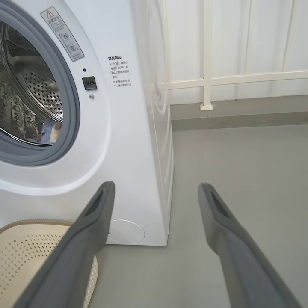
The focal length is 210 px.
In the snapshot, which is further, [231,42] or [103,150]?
[231,42]

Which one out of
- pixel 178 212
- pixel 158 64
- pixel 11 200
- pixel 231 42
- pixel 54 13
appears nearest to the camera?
pixel 54 13

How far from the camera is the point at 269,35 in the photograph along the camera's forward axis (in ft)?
2.90

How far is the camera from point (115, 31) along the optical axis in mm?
277

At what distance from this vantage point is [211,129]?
1.02 m

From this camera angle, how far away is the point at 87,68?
326 mm

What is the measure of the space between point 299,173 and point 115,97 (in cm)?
64.9

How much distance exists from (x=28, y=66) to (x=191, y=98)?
0.76m

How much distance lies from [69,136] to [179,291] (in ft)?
1.30

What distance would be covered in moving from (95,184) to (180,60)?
77.0 cm

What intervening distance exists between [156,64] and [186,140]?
1.888ft

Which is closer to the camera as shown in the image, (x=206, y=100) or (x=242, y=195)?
(x=242, y=195)

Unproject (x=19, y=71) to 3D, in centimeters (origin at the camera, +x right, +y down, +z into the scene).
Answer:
(-37.8, -23.2, 57.4)

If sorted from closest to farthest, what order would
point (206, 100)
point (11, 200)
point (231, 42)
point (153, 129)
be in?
point (153, 129)
point (11, 200)
point (231, 42)
point (206, 100)

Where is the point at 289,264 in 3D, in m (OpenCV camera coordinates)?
(0.295, 0.241, 0.457)

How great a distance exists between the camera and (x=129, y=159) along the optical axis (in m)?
0.39

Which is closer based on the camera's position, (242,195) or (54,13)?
(54,13)

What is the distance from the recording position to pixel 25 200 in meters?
0.50

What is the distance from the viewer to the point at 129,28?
0.27 meters

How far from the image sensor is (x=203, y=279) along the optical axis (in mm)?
464

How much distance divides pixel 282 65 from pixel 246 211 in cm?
72.1

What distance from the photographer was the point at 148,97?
341mm

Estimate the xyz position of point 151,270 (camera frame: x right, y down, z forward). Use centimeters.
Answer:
(-0.6, 27.7, 50.2)
